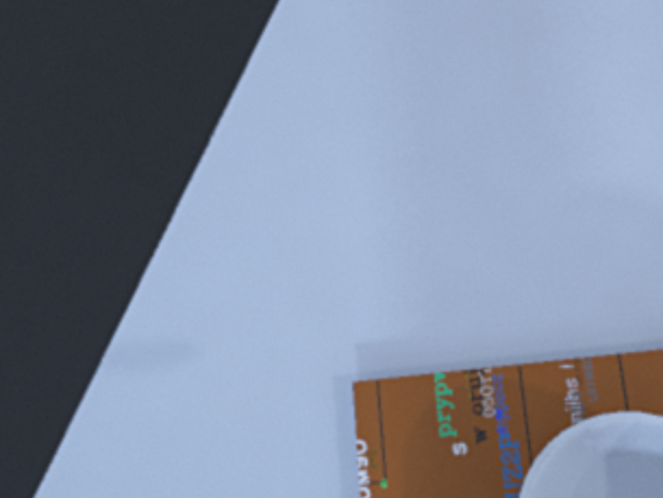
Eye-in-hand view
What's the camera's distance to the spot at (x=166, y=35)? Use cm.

168.0cm

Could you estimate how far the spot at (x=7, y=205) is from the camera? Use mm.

1760mm

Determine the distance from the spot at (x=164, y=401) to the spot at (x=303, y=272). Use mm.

108mm

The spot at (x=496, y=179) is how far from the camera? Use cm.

30.3cm

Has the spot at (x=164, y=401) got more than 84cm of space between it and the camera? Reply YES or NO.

NO

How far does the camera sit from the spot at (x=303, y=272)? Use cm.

33.4cm

